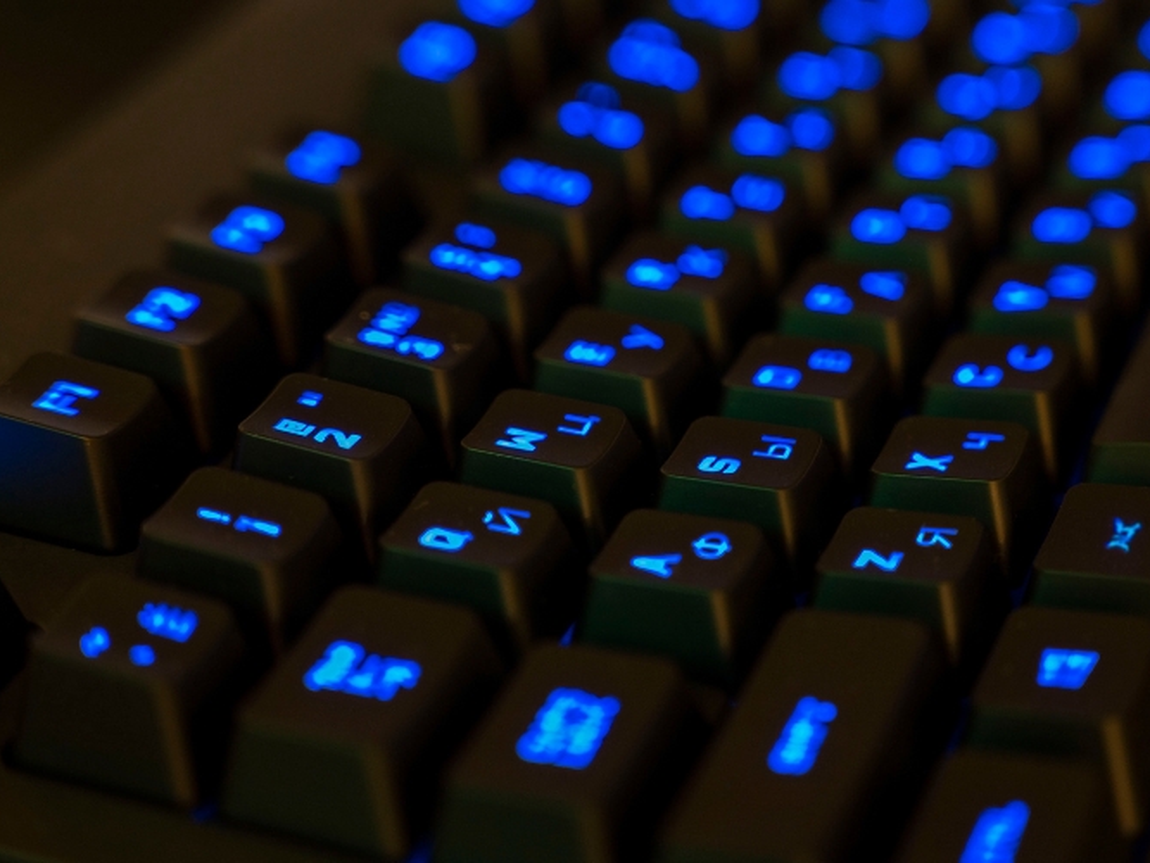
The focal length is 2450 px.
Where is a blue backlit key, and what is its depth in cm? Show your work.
Pixel: (130, 689)
Edges: (66, 777), (199, 598)
Apparent size = √((199 − 66)² + (777 − 598)²) = 223 px
True size ≈ 1.8 cm
Distance = focal length × true size ÷ apparent size = 2450 × 1.8 ÷ 223 = 19.8 cm
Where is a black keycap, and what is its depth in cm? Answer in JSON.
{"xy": [71, 453], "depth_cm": 21.0}
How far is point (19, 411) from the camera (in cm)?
21.2
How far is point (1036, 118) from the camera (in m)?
0.268
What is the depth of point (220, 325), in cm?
22.2
